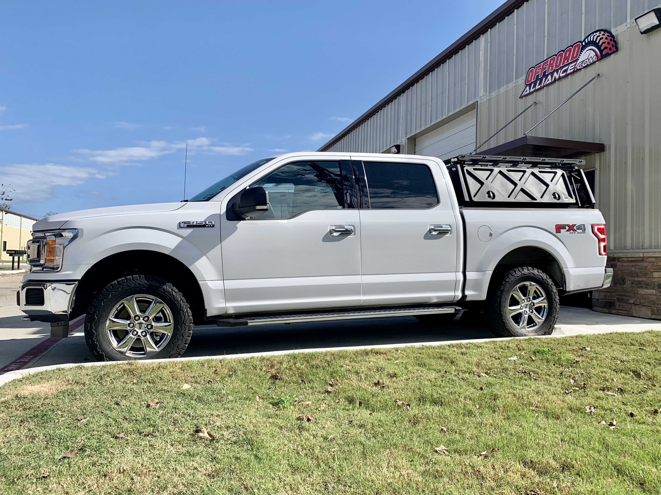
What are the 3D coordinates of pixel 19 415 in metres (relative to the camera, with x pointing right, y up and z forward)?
(-2.06, -1.11, 3.33)

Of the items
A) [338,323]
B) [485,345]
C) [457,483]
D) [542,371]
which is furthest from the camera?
[338,323]

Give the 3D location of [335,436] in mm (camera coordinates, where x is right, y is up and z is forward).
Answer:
(28, -1112, 2951)

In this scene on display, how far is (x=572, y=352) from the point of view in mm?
5098

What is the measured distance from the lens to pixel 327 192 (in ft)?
17.9

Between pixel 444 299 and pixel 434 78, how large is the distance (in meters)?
10.9

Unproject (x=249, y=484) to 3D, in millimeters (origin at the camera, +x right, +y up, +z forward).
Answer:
(-383, -1123, 2377)

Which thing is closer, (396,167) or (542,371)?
(542,371)

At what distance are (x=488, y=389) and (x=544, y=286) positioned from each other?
9.03 feet

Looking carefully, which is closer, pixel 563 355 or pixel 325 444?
pixel 325 444

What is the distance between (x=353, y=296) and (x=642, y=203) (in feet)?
19.3

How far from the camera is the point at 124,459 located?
8.67 ft

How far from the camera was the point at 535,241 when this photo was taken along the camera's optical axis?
6094mm

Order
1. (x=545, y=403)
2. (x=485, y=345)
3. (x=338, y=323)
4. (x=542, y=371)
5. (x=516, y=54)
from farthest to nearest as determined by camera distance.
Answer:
(x=516, y=54) > (x=338, y=323) > (x=485, y=345) > (x=542, y=371) > (x=545, y=403)

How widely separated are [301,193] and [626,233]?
635 cm

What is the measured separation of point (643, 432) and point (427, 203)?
3302mm

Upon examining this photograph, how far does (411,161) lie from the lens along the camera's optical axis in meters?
5.93

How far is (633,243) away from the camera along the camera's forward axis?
27.9ft

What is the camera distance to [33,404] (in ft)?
11.6

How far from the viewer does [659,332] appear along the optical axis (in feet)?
20.6

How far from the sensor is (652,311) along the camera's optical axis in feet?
26.8

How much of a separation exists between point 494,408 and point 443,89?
12.6m
